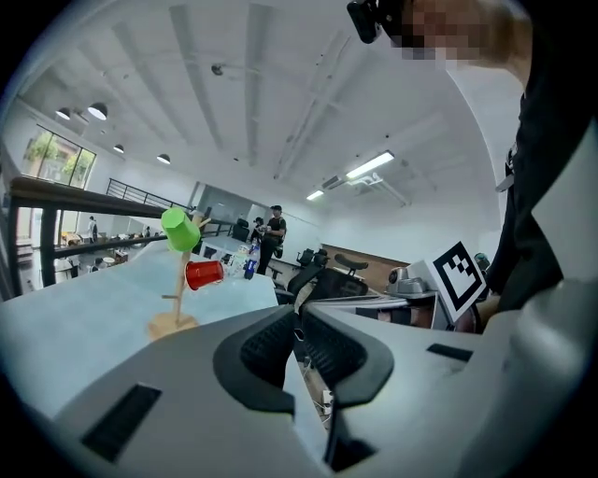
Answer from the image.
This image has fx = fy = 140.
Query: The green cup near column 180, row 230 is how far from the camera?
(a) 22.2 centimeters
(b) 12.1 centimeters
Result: a
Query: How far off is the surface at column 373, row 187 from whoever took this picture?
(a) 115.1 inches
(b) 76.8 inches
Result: a
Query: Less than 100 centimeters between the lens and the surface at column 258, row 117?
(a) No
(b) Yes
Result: a
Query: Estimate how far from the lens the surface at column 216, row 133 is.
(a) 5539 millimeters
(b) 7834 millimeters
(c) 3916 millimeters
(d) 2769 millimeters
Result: c
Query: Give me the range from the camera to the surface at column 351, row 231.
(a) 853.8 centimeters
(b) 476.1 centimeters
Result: b
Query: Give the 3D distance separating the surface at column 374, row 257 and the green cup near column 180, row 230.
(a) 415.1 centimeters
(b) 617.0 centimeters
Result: a
